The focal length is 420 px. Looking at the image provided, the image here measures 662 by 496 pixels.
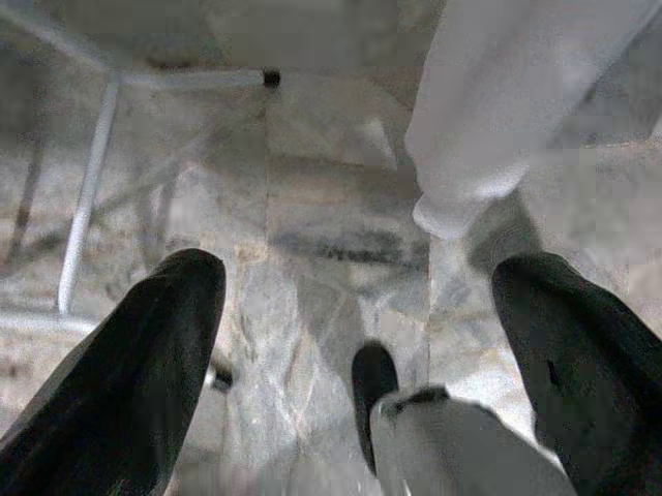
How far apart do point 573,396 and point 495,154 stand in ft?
0.884

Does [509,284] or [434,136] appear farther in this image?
[434,136]

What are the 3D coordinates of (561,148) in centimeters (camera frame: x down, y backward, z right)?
(-16.6, -68.4, 37.3)

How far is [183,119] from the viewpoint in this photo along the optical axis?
0.696 metres

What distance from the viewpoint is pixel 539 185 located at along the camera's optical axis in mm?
675

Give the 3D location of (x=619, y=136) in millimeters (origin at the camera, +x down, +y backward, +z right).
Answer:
(-186, -687, 471)

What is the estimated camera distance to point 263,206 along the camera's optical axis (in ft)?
2.212

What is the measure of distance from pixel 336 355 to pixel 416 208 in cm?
25.8

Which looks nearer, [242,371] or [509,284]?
[509,284]

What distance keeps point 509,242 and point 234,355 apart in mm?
468

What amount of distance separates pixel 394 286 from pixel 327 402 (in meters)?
0.204

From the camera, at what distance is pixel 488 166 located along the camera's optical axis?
32.5 centimetres

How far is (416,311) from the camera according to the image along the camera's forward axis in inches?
25.51

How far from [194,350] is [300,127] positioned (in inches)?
25.56

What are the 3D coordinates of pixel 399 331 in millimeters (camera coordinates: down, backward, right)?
(127, -644, 100)

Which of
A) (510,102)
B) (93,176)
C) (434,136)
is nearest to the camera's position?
(510,102)

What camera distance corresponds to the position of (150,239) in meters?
0.670

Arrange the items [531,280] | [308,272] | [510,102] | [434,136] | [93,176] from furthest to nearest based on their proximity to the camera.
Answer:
1. [308,272]
2. [93,176]
3. [434,136]
4. [510,102]
5. [531,280]

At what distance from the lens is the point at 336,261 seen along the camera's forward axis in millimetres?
660

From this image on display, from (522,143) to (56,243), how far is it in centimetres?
70.2

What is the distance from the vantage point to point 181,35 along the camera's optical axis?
72.4 cm

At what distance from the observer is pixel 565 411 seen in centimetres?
7.4

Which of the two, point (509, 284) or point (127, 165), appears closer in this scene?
point (509, 284)
